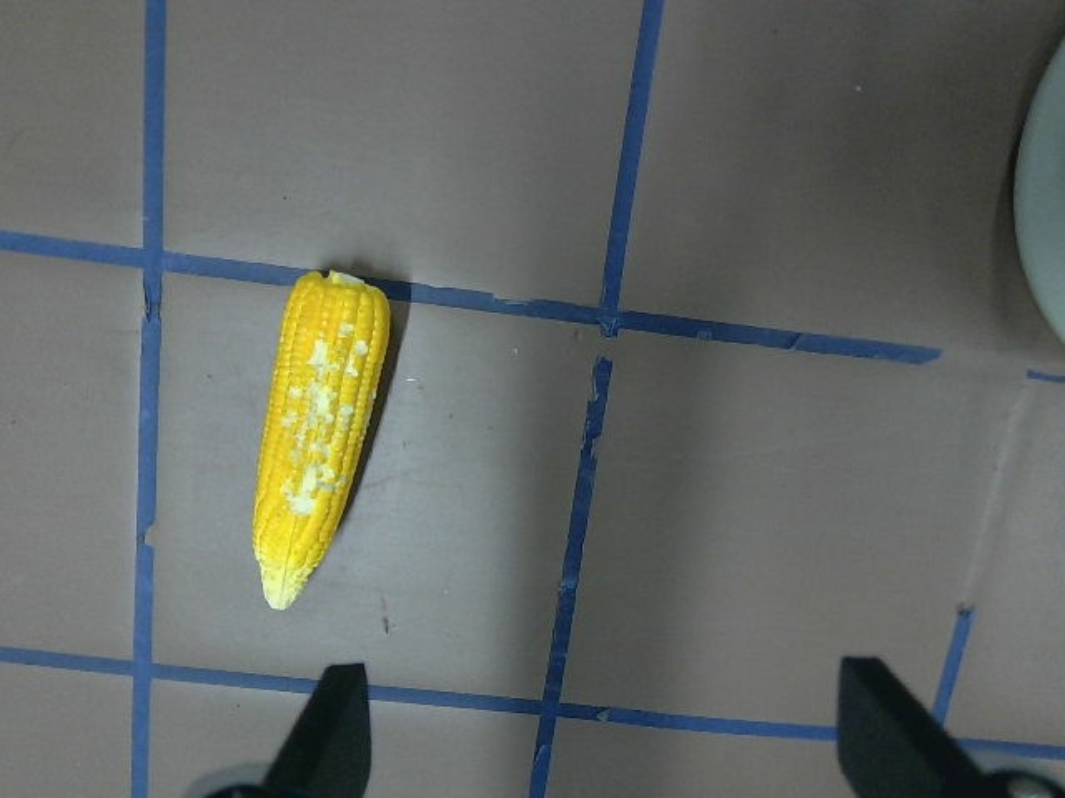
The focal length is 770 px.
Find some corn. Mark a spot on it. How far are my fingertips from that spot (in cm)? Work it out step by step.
Where the fingertips would meet: at (596, 678), depth ≈ 16.0 cm
Corn: at (335, 325), depth ≈ 35.9 cm
Forward = object depth − fingertip depth = 35.9 − 16.0 = 19.9 cm
Right of the fingertips ≈ -10.6 cm
Down from the fingertips ≈ -9.3 cm
Total distance = √(forward² + right² + down²) = √(19.9² + (-10.6)² + (-9.3)²) = 24.4 cm
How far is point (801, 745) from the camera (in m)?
0.473
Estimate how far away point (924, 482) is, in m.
0.436
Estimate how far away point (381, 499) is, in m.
0.429
